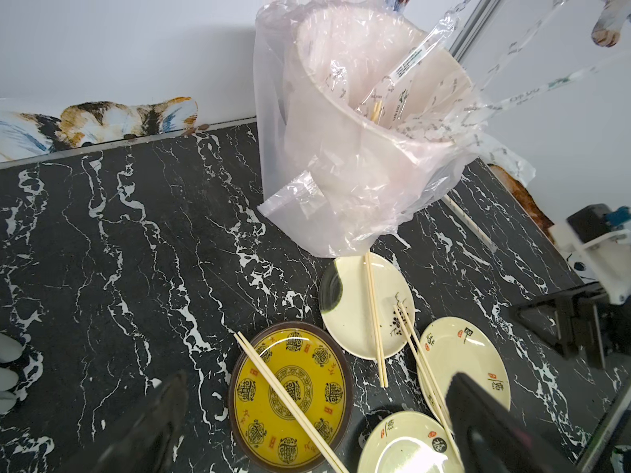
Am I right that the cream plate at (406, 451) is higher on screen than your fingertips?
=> No.
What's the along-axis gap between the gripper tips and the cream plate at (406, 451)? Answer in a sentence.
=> Moving straight along its axis, the tool tip reaches the level of the cream plate at (406, 451) after 4.8 inches.
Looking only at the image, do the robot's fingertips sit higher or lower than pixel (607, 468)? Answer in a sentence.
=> The robot's fingertips are higher in the image.
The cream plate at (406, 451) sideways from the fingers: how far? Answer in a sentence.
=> Lining my fingers up with the cream plate at (406, 451) takes a sideways move of 4.2 inches to the right.
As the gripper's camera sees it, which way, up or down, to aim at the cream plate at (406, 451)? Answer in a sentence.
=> As shown by the wrist cam, the gripper reaches the cream plate at (406, 451) in aim by moving down.
